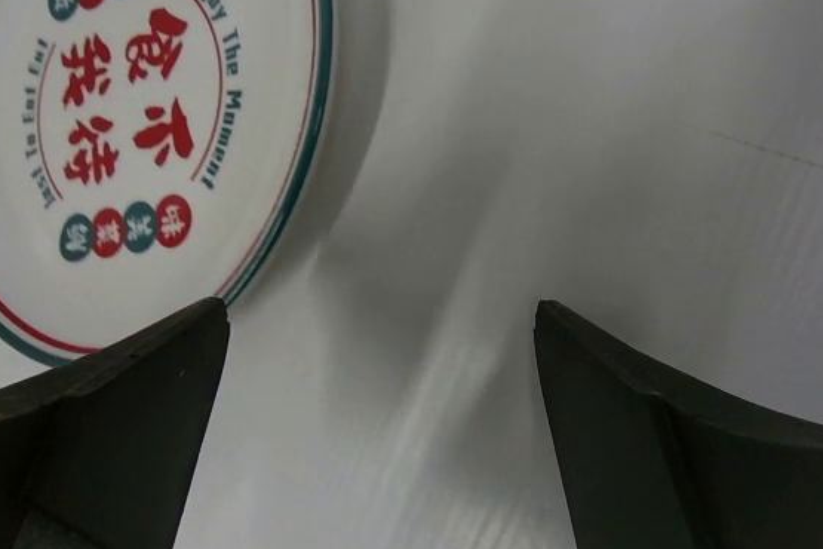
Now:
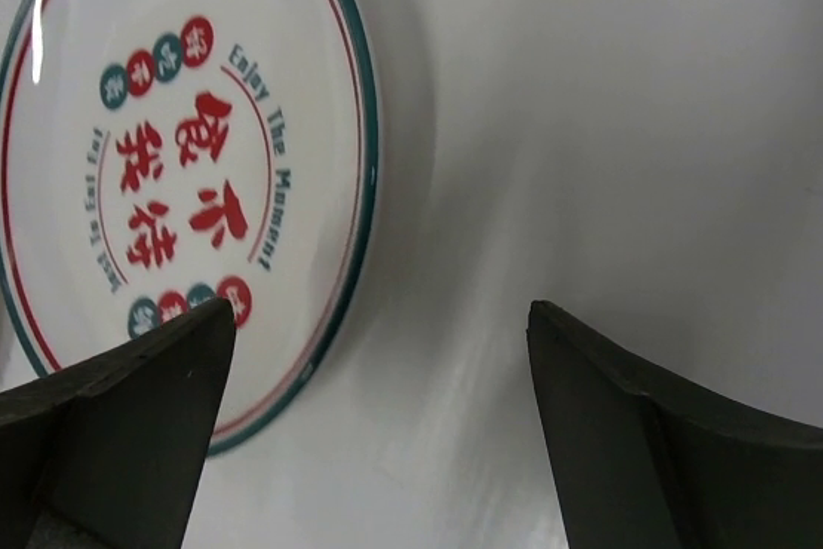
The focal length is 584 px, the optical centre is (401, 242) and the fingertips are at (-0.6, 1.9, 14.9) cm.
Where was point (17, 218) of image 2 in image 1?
out of view
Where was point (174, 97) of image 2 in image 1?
[127, 11]
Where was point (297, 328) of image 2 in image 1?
[233, 242]
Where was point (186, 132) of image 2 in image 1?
[137, 48]
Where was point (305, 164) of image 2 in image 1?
[257, 85]
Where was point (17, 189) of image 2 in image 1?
out of view
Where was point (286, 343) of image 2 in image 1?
[223, 258]
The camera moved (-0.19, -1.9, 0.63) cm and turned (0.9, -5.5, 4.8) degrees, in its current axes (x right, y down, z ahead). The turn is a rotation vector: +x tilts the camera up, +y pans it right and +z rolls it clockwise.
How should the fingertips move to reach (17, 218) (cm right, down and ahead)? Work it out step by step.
Same point in image 1: out of view, so can't triangulate
Depth ≈ 24.8 cm
Right of the camera ≈ -16.5 cm
Down from the camera ≈ -1.0 cm
From the fingertips = (right, down, depth) - fingertips = (-16.5, -1.0, 24.8) - (-0.6, 1.9, 14.9) = (-15.9, -2.9, 9.9) cm
Would the fingertips close on that exact spot? no
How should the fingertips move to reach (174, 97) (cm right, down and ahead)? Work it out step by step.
Same point in image 1: (127, 11)
Lens distortion: small
With the camera's turn undone = (127, 11) rotated by (-0.9, 5.5, -4.8) degrees = (177, 51)
Parallax in y = 51 - 97 = -46 px
Pixels from centre = 51 - 242 = -191 px
Depth = (focal length · move down - pixels from centre · move ahead) / parallax = (584 · (-1.9) - (-191) · 0.63) / (-46) = (-1109.6 - (-120.33)) / (-46) = -989.27 / (-46) = 21.5 cm
Right of the camera = (x - centre x) · depth / focal length = (174 - 401) · 21.5 / 584 = -8.4 cm
Down from the camera = (y - centre y) · depth / focal length = (97 - 242) · 21.5 / 584 = -5.3 cm
From the fingertips = (right, down, depth) - fingertips = (-8.4, -5.3, 21.5) - (-0.6, 1.9, 14.9) = (-7.8, -7.2, 6.6) cm
Would the fingertips close on that exact spot? no
